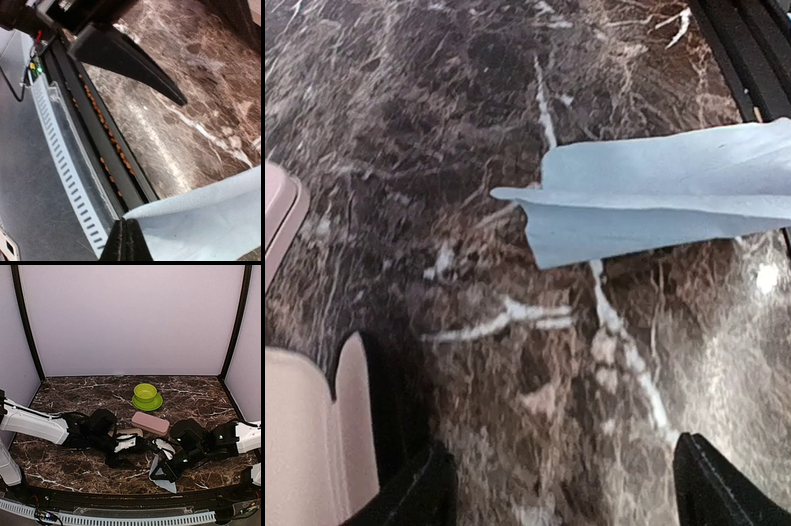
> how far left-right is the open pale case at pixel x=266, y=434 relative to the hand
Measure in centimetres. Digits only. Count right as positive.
-12.8
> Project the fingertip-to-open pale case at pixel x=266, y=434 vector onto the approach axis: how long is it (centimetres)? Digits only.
2.0
